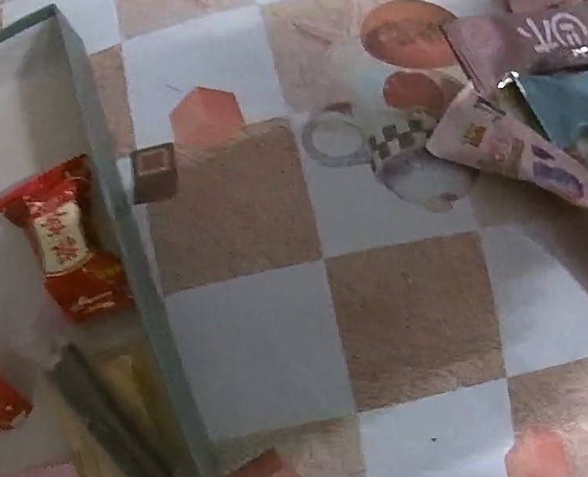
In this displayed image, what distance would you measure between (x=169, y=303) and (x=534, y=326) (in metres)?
0.14

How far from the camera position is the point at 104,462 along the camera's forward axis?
0.522 feet

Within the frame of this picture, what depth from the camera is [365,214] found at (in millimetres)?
181

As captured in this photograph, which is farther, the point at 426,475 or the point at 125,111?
the point at 125,111

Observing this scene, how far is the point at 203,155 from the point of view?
188 mm

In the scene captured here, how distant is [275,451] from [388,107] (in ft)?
0.46

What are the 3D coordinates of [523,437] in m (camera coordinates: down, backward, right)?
(0.072, -0.163, 0.091)

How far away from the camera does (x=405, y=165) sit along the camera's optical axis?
0.606ft

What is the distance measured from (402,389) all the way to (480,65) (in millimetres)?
140

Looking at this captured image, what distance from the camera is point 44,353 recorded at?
17.2cm

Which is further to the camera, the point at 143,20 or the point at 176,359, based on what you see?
the point at 143,20

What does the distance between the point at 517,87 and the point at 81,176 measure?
0.583 feet

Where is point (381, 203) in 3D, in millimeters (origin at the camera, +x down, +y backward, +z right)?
(-14, -182, 33)

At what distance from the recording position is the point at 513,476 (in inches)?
6.28

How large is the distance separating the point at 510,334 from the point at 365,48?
0.422 feet

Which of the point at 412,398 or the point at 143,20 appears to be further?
the point at 143,20

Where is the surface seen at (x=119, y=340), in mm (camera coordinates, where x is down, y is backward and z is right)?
(36, -172, -66)

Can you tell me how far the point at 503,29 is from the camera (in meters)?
0.19

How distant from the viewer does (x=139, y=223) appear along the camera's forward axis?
0.604ft

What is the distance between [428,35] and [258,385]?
0.16m

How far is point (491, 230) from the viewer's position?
0.587 feet
